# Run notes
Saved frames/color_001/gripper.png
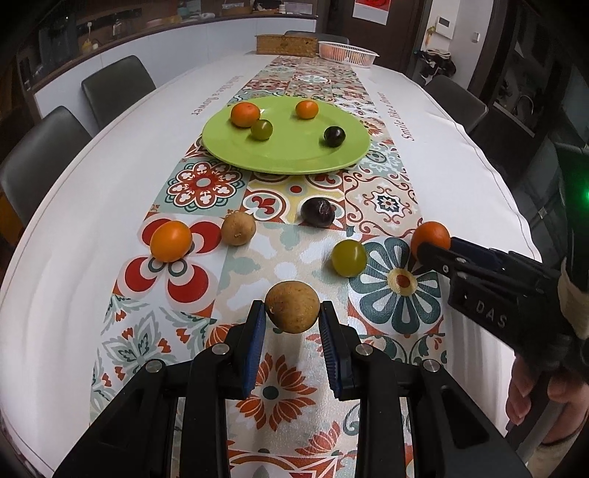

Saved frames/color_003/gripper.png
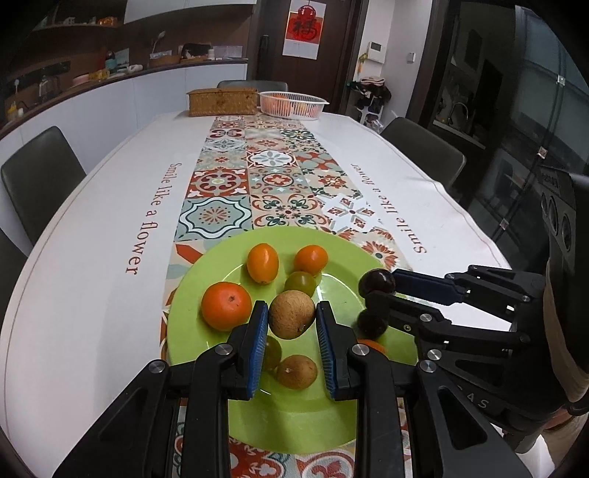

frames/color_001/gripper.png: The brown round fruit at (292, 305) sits 10.4 cm from the camera.
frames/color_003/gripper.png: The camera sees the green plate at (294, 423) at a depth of 12.4 cm.
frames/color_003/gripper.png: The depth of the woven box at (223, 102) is 65.4 cm.
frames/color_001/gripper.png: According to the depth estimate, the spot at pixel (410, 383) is 6.1 cm from the camera.
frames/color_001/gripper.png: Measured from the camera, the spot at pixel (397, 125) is 35.0 cm away.
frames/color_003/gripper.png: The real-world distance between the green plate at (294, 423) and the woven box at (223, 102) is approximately 87.1 cm.
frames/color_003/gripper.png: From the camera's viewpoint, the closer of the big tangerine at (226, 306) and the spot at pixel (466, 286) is the spot at pixel (466, 286).
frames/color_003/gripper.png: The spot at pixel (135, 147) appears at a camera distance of 44.9 cm.
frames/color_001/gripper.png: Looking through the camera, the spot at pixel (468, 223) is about 22.7 cm away.
